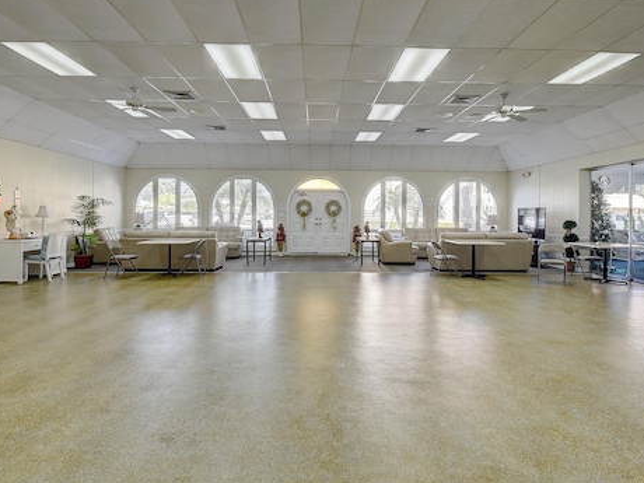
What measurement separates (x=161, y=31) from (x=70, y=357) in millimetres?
3553

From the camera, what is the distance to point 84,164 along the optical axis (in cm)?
1029

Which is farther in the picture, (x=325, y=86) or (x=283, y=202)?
(x=283, y=202)

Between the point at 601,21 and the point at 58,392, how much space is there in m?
6.07

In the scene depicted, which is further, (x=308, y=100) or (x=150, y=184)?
(x=150, y=184)

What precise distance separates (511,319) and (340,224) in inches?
334

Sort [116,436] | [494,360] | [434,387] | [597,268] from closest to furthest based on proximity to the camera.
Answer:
[116,436] → [434,387] → [494,360] → [597,268]

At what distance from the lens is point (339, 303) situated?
591cm

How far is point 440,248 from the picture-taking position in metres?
8.68

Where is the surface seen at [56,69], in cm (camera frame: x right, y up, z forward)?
(-388, 254, 573)

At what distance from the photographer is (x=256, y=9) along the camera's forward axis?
153 inches

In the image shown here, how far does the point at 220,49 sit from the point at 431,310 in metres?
4.47

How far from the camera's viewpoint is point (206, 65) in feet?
17.9

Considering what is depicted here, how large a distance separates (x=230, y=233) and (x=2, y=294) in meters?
6.65

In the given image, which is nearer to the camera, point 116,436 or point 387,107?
point 116,436

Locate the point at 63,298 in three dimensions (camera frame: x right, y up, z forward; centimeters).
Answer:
(-396, -86, 616)

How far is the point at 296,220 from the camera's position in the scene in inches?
516

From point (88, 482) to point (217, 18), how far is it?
4118 millimetres

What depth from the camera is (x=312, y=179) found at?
42.5ft

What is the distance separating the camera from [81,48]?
16.2ft

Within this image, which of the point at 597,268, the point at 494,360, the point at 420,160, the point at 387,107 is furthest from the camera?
the point at 420,160

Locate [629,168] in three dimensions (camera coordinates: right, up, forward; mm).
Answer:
(6425, 1534, 8036)

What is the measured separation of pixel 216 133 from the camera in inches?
400
